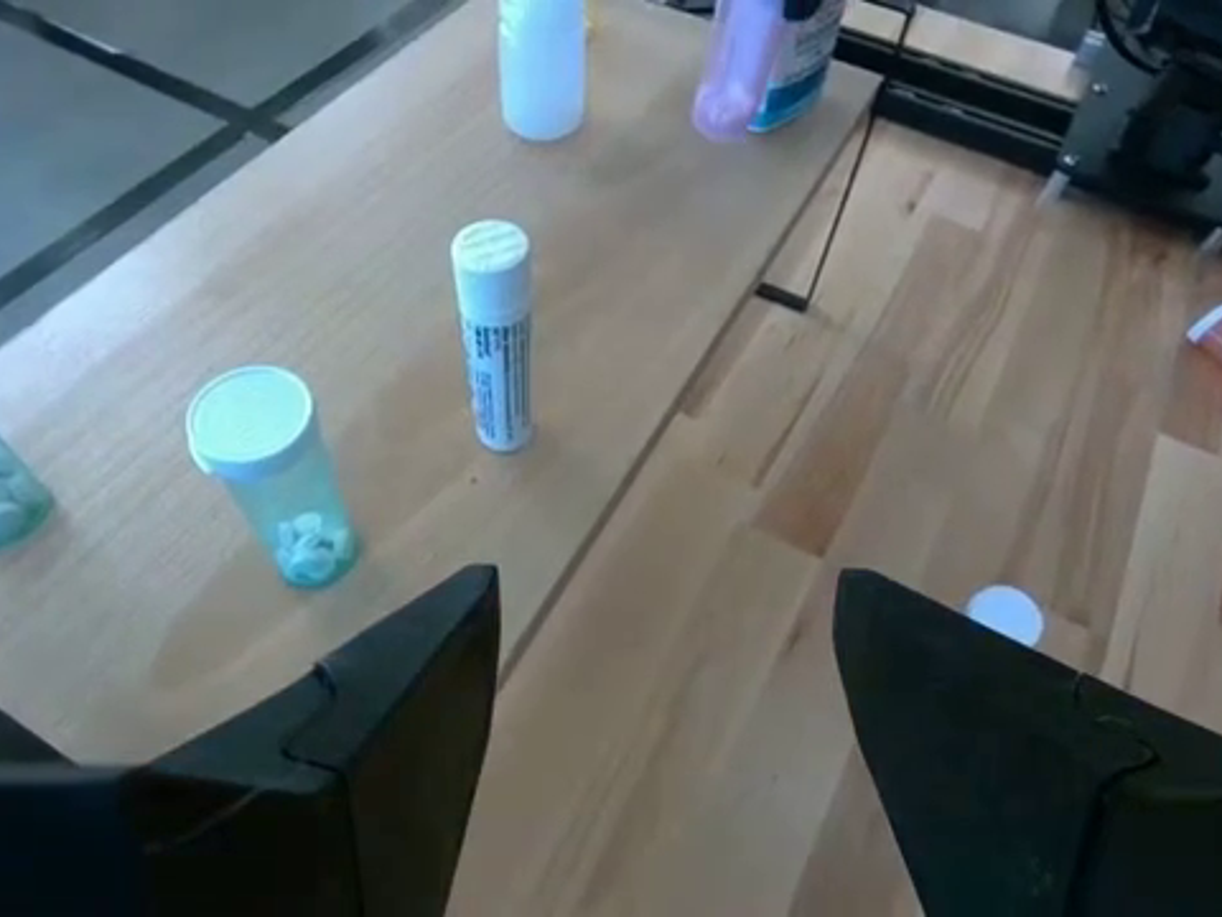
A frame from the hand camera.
(1) The thin white bottle — how wide is it in reality?
Solution: 17 mm
(2) please estimate depth for the thin white bottle
Solution: 203 mm
